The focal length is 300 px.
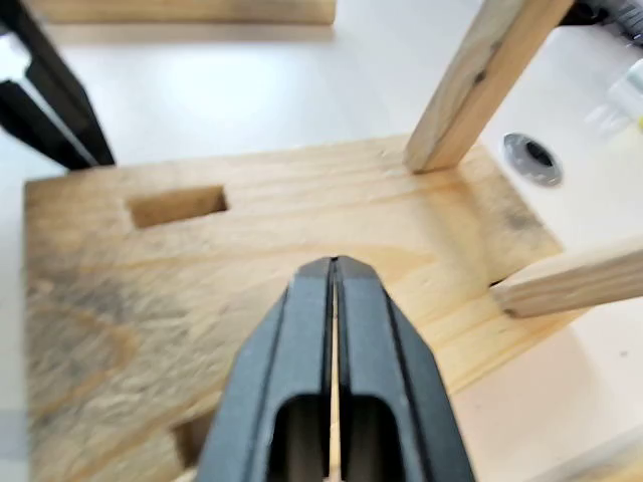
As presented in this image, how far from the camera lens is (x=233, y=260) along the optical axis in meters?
0.122

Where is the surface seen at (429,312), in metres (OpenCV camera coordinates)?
(0.046, 0.025, 0.135)

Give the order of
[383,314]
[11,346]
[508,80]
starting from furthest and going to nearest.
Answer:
[508,80], [11,346], [383,314]

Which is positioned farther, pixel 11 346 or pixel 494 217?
pixel 494 217

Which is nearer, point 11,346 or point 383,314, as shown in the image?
point 383,314

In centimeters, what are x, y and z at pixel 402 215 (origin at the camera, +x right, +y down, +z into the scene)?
(4.0, -2.1, 16.0)

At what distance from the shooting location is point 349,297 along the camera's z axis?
0.244 feet

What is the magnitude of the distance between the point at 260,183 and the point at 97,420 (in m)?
0.108

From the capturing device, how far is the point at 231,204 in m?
0.136

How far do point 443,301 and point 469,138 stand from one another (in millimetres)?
94

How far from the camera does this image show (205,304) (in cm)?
11.2

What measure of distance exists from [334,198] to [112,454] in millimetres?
128

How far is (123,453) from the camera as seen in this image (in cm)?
9.2

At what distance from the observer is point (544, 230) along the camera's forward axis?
18.4 centimetres

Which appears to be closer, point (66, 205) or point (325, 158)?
point (66, 205)

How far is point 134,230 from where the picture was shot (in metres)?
0.122

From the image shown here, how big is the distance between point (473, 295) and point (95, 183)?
0.572ft

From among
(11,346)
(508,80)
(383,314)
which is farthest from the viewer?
(508,80)

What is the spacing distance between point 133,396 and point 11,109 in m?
0.118

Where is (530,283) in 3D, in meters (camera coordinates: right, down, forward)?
(0.091, 0.012, 0.135)

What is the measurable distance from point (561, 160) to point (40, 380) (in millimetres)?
385

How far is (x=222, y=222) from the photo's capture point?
0.129 meters

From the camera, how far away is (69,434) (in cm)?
9.1
